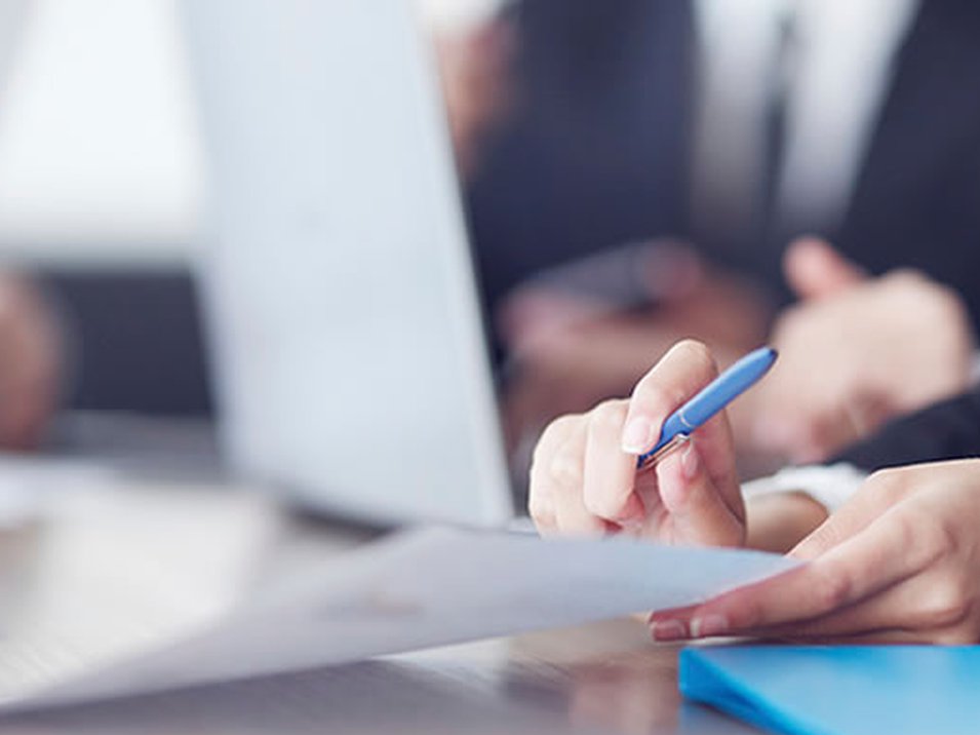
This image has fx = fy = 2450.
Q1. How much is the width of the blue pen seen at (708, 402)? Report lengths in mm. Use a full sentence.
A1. The estimated width of the blue pen seen at (708, 402) is 10 mm.

